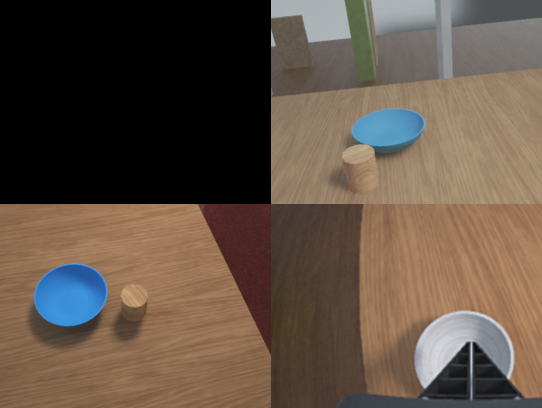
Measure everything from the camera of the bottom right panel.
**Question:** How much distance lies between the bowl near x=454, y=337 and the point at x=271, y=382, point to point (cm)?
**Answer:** 140.1 cm

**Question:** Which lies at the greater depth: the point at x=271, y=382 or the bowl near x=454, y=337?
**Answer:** The point at x=271, y=382

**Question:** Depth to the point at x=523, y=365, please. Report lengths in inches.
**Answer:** 8.2 in

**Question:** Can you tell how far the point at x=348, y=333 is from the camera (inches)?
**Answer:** 46.9 in

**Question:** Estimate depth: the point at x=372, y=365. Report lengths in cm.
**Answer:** 26.0 cm

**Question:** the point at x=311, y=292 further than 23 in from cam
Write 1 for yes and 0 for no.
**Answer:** 1

